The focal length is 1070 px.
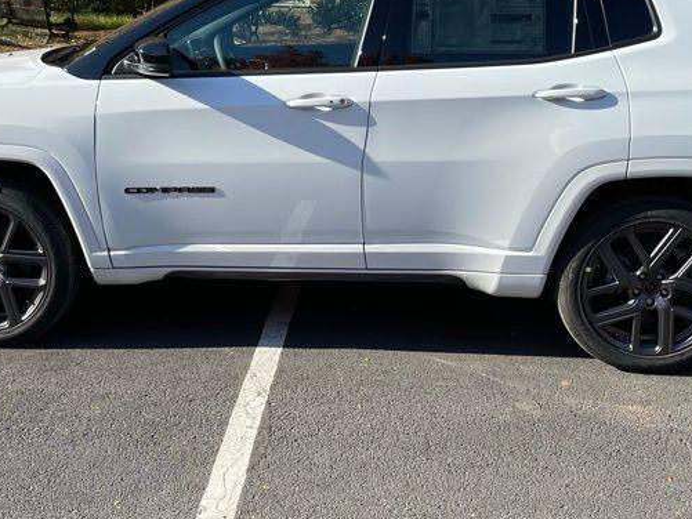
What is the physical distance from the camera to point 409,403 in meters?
4.39

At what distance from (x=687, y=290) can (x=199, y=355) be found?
218 centimetres

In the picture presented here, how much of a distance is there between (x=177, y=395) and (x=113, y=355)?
1.91ft

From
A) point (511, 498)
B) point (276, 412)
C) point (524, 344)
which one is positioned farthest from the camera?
point (524, 344)

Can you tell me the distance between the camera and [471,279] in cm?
472

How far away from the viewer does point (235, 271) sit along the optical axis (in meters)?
4.75

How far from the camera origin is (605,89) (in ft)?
14.7

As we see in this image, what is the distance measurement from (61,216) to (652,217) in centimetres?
261

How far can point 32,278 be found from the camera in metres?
4.87

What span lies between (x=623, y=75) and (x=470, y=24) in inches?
27.1

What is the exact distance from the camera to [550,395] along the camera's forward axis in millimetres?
4513

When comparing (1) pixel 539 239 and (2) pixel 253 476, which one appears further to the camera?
(1) pixel 539 239

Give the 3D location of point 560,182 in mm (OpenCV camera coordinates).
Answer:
(908, -327, 4515)

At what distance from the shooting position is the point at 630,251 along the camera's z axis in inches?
186

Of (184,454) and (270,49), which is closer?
(184,454)

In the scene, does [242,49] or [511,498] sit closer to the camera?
[511,498]

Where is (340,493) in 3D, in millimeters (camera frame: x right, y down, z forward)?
(-19, 779, 3650)

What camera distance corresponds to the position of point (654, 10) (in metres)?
4.56

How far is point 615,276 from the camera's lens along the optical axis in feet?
15.3

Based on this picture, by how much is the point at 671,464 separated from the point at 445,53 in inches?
75.0

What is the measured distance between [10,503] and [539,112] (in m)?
2.56

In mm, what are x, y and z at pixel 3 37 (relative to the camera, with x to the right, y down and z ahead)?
(-5796, -3748, 17709)

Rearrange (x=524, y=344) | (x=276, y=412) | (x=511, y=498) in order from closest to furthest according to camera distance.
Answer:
(x=511, y=498) < (x=276, y=412) < (x=524, y=344)
